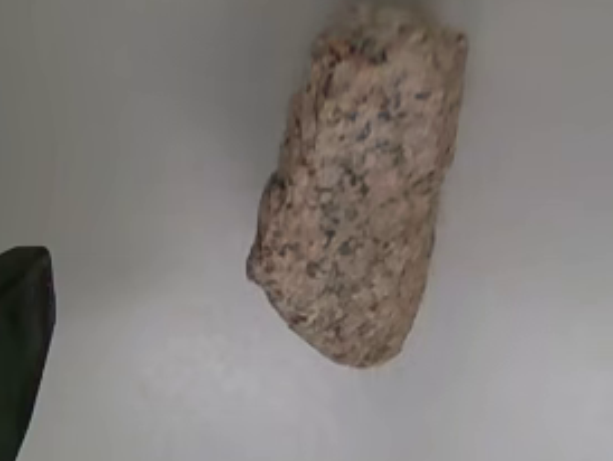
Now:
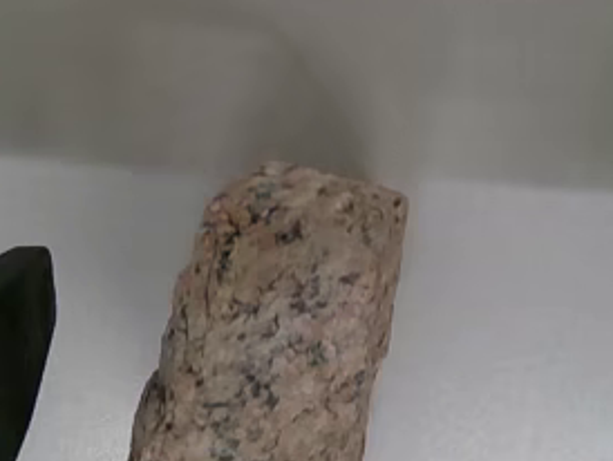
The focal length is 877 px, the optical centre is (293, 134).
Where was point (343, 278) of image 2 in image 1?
[418, 95]
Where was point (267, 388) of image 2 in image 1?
[361, 179]
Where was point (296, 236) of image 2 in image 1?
[383, 60]
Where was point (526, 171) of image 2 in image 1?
[568, 19]
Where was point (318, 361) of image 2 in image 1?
[399, 160]
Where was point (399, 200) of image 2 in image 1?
[461, 35]
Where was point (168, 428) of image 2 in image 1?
[288, 207]
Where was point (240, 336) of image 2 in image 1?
[341, 137]
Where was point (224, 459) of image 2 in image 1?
[329, 233]
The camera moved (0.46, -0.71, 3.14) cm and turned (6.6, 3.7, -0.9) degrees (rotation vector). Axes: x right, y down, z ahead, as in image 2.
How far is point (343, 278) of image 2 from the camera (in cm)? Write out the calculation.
Same point in image 1: (418, 95)
Lens distortion: small
With the camera's turn undone = (418, 95) rotated by (-6.6, -3.7, 0.9) degrees = (361, 198)
Parallax in y = 198 - 278 = -80 px
Pixels from centre = 198 - 134 = 64 px
Depth = (focal length * move down - pixels from centre * move ahead) / parallax = (877 * (-0.71) - 64 * 3.14) / (-80) = (-622.67 - 200.96) / (-80) = -823.63 / (-80) = 10.3 cm
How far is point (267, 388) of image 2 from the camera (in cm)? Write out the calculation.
Same point in image 1: (361, 179)
Lens distortion: small
With the camera's turn undone = (361, 179) rotated by (-6.6, -3.7, 0.9) degrees = (303, 282)
Parallax in y = 282 - 388 = -106 px
Pixels from centre = 282 - 134 = 148 px
Depth = (focal length * move down - pixels from centre * move ahead) / parallax = (877 * (-0.71) - 148 * 3.14) / (-106) = (-622.67 - 464.72) / (-106) = -1087.39 / (-106) = 10.3 cm
